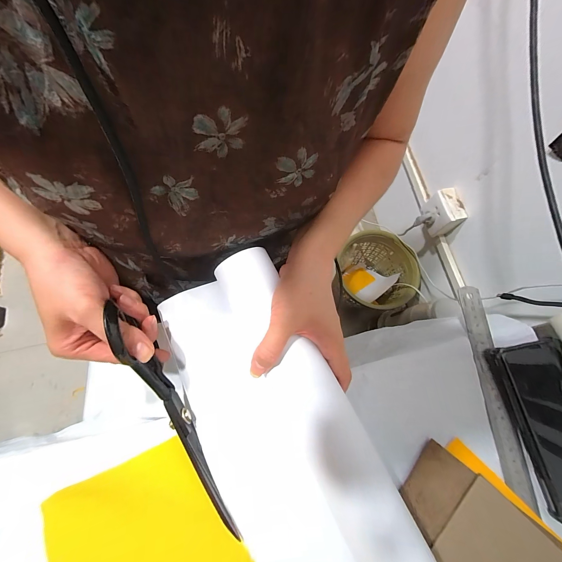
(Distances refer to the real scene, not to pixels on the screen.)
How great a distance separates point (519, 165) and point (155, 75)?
631mm

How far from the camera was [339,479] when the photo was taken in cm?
20.6

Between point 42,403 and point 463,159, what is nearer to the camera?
point 463,159

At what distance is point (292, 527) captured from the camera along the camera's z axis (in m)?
0.233

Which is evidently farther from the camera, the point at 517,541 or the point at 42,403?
the point at 42,403

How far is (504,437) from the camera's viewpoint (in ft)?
0.894

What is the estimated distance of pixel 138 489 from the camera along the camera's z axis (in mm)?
296

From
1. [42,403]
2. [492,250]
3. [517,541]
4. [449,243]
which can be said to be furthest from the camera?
[42,403]

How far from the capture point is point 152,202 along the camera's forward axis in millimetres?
194

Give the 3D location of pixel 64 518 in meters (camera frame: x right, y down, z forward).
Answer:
(-0.213, 0.234, 0.254)

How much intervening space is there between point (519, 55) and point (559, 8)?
0.089 meters

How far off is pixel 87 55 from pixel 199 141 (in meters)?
0.063

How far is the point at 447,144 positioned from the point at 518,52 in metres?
0.184

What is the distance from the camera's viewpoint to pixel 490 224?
56.2 centimetres

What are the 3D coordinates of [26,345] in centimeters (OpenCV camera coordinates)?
(-98.3, 24.8, 99.9)

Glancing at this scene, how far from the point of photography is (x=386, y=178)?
30.7 centimetres

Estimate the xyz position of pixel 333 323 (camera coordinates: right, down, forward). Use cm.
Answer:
(4.8, 3.8, 23.6)

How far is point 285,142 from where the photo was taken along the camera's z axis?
18.3 centimetres

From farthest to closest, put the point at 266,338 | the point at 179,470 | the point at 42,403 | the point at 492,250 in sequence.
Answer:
the point at 42,403 → the point at 492,250 → the point at 179,470 → the point at 266,338

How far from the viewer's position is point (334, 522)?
223 millimetres

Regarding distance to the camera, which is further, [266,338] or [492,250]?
[492,250]

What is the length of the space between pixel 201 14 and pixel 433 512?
0.417 metres

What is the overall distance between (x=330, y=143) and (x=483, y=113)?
56.0 cm
